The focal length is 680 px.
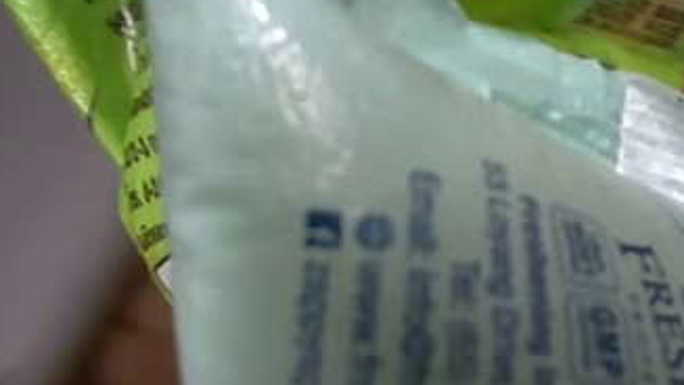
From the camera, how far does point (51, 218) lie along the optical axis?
417 millimetres

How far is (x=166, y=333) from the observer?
44.4cm

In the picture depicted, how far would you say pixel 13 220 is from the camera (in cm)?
41.4

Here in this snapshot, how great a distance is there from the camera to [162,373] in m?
0.437

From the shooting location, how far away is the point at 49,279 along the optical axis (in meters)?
0.410

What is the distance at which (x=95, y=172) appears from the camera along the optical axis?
42.8 cm

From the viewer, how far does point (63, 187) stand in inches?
16.64

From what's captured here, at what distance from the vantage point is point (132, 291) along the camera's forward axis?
0.446m
